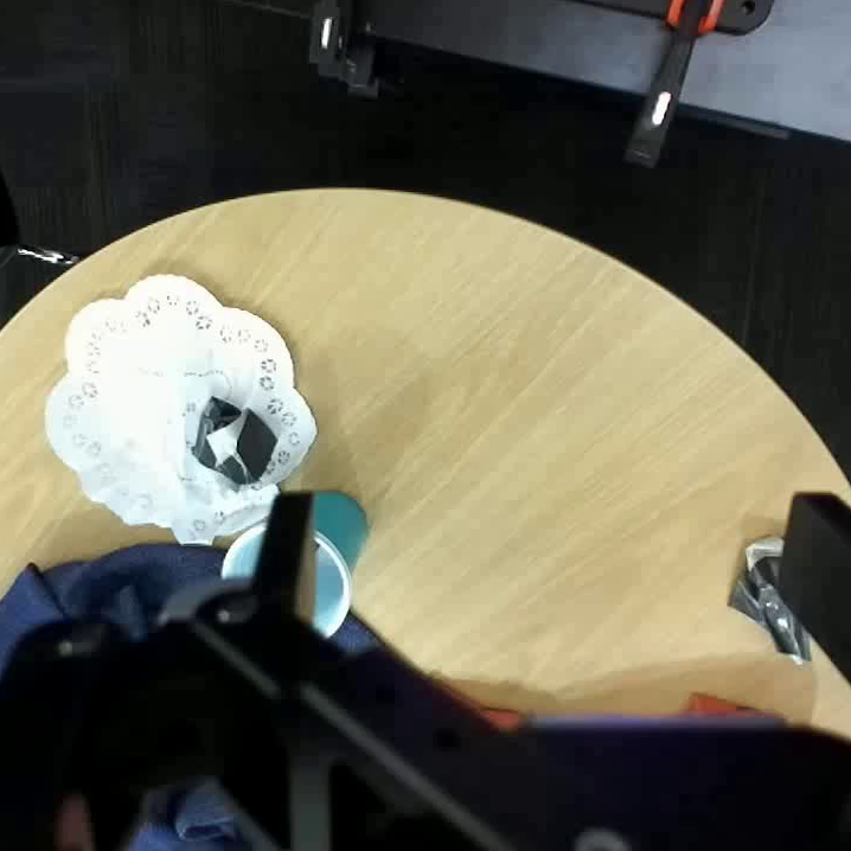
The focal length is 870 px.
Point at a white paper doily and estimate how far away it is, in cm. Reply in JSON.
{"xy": [167, 351], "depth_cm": 70.5}
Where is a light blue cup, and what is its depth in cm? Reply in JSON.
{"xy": [341, 529], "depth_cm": 68.9}
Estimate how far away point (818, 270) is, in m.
1.33
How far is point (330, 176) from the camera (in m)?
1.41
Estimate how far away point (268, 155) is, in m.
1.42
